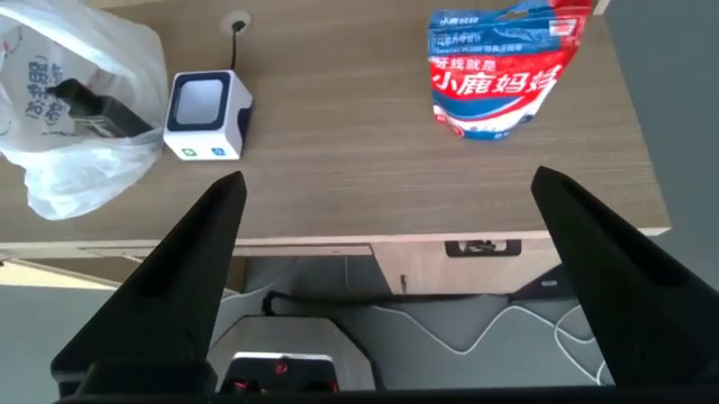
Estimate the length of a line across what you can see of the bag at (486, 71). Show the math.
True size ~ 14.0 cm
Opposite edges: (432, 77), (567, 64)
Size in pixels = sqrt((567 - 432)**2 + (77 - 64)**2) = 136 px
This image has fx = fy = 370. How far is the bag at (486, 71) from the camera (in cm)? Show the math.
Distance from the camera = focal length * true size / size in pixels = 370 * 14.0 / 136 = 38.1 cm
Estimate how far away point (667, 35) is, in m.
1.416
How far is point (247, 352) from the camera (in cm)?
93.8
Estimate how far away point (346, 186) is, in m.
0.496
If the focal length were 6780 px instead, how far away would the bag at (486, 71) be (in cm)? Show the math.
Distance from the camera = focal length * true size / size in pixels = 6780 * 14.0 / 136 = 697.9 cm
